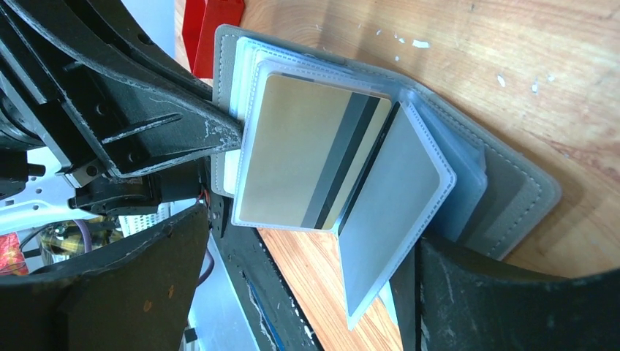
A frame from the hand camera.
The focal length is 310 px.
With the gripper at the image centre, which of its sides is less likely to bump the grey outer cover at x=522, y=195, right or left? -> left
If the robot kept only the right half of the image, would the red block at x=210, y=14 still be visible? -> no
